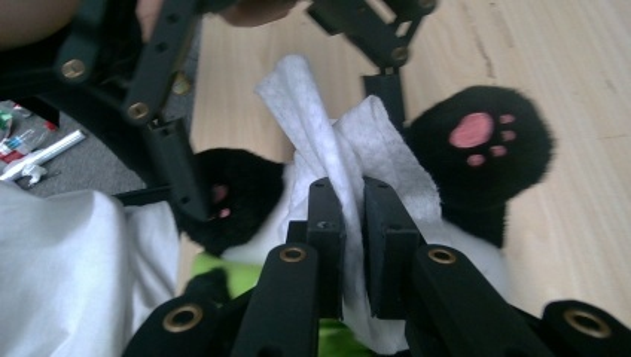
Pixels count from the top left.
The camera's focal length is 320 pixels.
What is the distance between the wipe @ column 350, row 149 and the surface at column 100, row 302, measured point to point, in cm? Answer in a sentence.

distance from the wipe @ column 350, row 149 to the surface at column 100, row 302 is roughly 28 centimetres

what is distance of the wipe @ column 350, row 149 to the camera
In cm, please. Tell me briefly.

The wipe @ column 350, row 149 sits 11 centimetres from the camera.

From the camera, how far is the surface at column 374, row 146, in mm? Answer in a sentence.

In camera coordinates, the surface at column 374, row 146 has a depth of 113 millimetres.

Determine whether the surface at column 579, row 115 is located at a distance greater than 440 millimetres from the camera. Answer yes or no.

no

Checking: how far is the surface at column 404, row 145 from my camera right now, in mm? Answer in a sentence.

The depth of the surface at column 404, row 145 is 109 millimetres.

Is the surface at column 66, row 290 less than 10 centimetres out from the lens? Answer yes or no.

no

